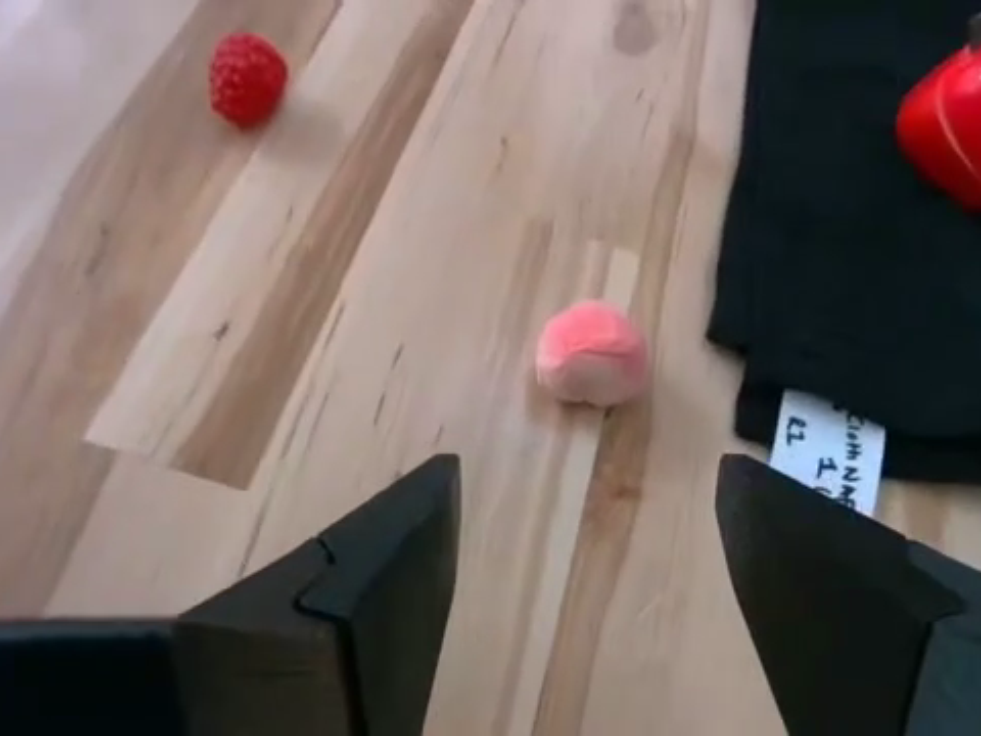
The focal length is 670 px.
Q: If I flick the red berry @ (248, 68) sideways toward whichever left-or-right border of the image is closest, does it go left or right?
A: Left.
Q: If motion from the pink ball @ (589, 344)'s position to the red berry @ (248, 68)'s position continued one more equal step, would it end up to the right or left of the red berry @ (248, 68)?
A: Left.
